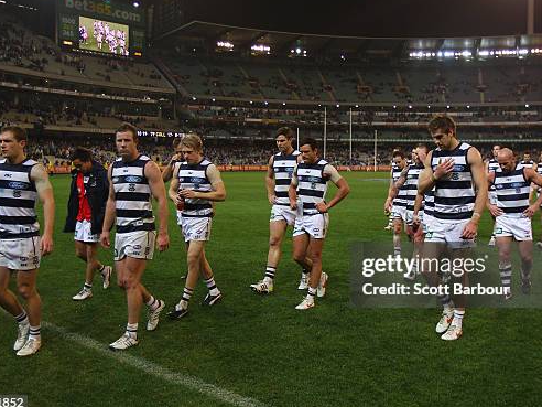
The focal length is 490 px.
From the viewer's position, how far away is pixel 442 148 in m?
5.44

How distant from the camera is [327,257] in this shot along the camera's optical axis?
34.2 feet

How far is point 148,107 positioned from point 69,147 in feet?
52.4

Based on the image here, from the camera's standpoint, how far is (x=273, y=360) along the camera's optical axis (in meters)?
5.01

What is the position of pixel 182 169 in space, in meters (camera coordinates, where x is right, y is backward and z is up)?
(-1.18, -6.62, 0.45)

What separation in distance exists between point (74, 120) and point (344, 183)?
58.4m

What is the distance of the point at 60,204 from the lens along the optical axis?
20414mm

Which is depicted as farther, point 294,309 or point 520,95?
point 520,95

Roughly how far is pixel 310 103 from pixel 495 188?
68.1 meters

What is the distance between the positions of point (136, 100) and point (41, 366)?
216 feet

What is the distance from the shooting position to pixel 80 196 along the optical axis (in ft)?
24.9

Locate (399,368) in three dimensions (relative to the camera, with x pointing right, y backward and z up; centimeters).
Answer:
(123, -472, -159)

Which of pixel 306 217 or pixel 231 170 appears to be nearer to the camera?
pixel 306 217

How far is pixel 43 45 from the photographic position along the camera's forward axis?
208 feet

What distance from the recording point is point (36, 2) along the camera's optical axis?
6678 cm

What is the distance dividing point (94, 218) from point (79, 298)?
119cm

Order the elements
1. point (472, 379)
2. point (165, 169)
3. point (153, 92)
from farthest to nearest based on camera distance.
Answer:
1. point (153, 92)
2. point (165, 169)
3. point (472, 379)

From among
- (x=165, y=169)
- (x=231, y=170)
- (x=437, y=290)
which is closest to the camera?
(x=437, y=290)

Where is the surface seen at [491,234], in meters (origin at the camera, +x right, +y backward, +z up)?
(6.12, -13.49, -0.85)

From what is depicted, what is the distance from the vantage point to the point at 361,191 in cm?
2883

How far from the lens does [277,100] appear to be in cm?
7329

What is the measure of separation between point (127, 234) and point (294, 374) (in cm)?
229

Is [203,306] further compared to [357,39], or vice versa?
[357,39]
